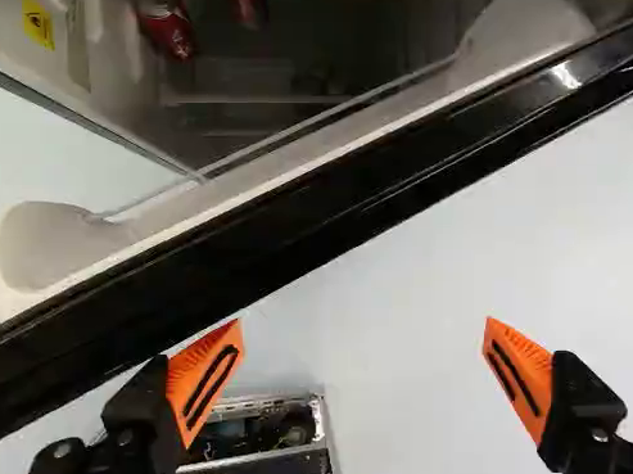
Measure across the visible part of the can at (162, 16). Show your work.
Physical size ≈ 6.2 cm
Edges: (138, 24), (185, 9)
Size in pixels = √((185 - 138)² + (24 - 9)²) = 49 px
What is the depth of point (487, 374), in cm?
109.3
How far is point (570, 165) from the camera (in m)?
1.09
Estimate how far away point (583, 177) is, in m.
1.11
